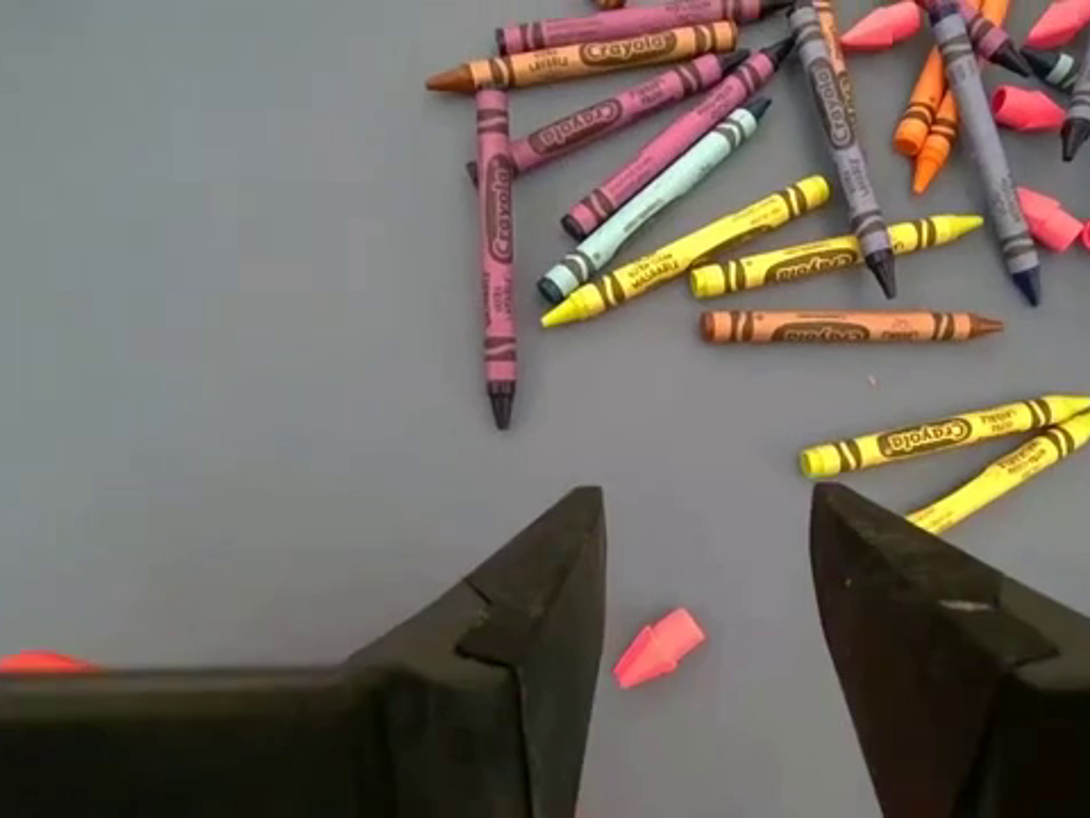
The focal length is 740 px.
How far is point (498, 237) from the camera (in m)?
0.20
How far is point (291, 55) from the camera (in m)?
0.21
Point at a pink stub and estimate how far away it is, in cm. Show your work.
Position in the image: (657, 648)
Opposite edges: (618, 685), (693, 616)
Size in pixels = √((693 - 618)² + (685 - 616)²) = 102 px
Real size ≈ 2.6 cm
Distance = focal length × real size / size in pixels = 740 × 2.6 / 102 = 18.9 cm
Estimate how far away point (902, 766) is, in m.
0.08
